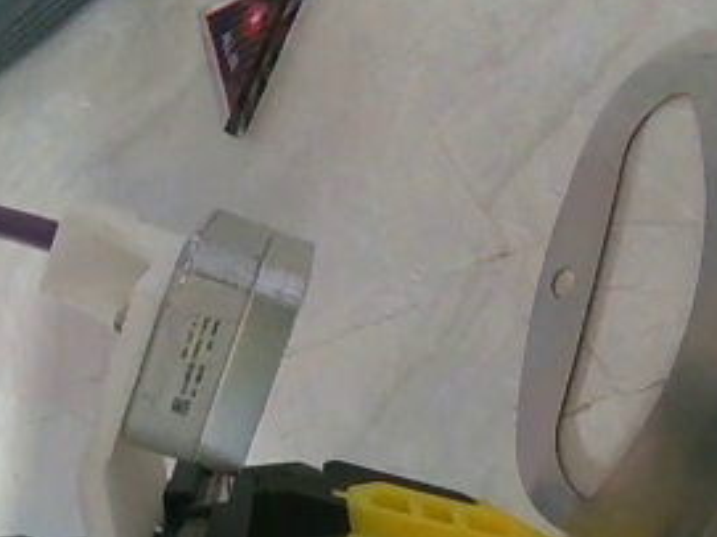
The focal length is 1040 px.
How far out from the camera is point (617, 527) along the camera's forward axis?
0.803ft

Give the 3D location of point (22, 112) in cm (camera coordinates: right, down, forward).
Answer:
(-18.5, -8.6, 59.8)

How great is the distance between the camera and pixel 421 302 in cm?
31.8

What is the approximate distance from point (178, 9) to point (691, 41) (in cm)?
27.9

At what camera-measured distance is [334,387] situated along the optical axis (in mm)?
340

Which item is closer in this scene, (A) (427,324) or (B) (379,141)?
(A) (427,324)

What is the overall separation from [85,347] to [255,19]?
17.0 cm

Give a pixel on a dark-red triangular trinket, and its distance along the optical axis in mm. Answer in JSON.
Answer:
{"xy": [252, 43], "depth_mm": 411}

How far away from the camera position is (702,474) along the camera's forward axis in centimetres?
23.1

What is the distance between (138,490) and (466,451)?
0.373ft

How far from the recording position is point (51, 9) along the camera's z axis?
0.55 metres

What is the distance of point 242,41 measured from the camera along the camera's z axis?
0.42 meters

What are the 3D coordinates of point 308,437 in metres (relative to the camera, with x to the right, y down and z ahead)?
(-0.016, 0.056, 0.344)

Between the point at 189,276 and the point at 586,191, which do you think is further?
the point at 586,191

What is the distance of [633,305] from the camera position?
25.7 cm

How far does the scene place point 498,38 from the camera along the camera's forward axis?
31.7cm

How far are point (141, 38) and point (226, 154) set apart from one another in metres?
0.11

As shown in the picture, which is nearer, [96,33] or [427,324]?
[427,324]
